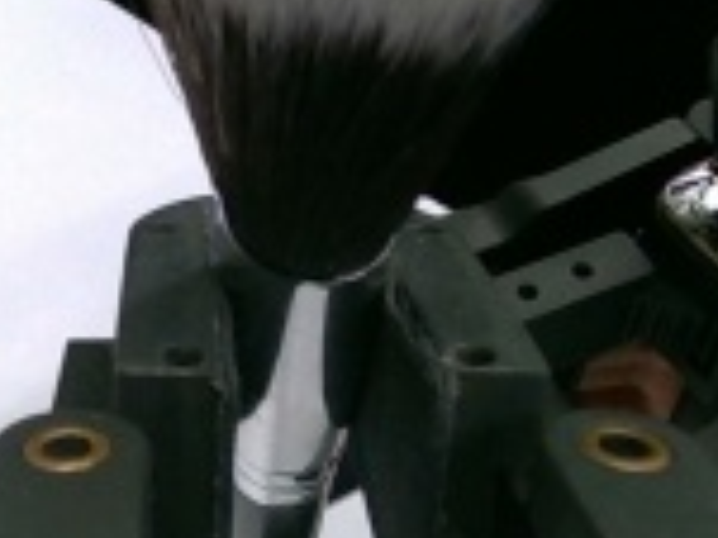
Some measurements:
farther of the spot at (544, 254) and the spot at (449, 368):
The spot at (544, 254).
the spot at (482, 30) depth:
7.4 centimetres.
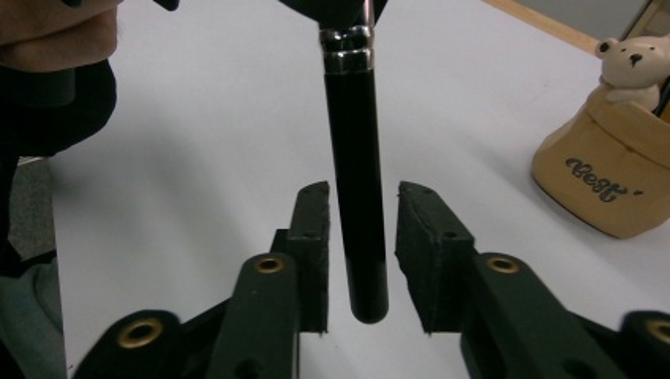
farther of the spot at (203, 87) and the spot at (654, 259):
The spot at (203, 87).
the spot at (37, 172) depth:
107.7 centimetres.
